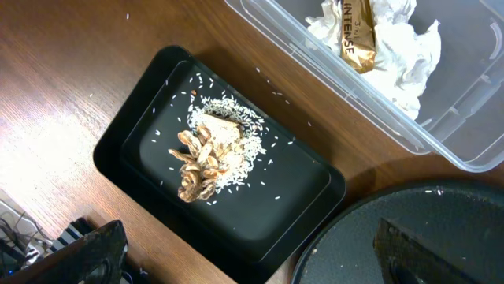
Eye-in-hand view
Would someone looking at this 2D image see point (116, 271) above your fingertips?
No.
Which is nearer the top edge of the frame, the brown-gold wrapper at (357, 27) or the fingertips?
The brown-gold wrapper at (357, 27) is closer to the top edge than the fingertips.
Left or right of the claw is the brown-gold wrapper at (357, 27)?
Should be right.
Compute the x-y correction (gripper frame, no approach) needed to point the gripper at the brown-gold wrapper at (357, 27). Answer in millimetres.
The gripper should go 114 millimetres right and 63 millimetres up.
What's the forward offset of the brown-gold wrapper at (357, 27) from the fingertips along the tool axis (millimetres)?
About 230 millimetres, forward only.
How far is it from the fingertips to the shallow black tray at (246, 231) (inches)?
Close to 10 inches.
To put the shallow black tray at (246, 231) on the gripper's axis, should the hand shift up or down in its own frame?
Shift down.
